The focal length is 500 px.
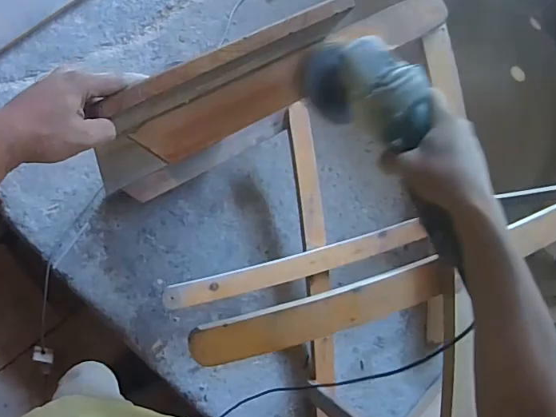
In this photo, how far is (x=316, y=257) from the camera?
1096 millimetres

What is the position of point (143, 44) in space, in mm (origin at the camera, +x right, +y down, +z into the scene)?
(-343, -429, 1219)

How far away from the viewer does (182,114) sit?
0.480m

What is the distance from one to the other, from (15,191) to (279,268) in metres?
0.651

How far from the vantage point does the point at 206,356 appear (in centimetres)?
56.8

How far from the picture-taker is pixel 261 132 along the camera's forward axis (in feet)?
3.764

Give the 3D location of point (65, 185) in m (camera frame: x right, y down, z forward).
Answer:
(-0.503, -0.049, 1.106)

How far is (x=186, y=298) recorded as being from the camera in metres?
1.034

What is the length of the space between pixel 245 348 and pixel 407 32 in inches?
17.10

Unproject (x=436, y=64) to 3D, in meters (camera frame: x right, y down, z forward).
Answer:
(0.224, -0.182, 0.633)

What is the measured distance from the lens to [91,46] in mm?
1177

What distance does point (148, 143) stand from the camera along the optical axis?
0.480 meters

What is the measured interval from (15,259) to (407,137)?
1205 mm

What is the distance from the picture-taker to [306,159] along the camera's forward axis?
3.737ft

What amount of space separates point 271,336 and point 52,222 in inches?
28.75

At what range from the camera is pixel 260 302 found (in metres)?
1.189
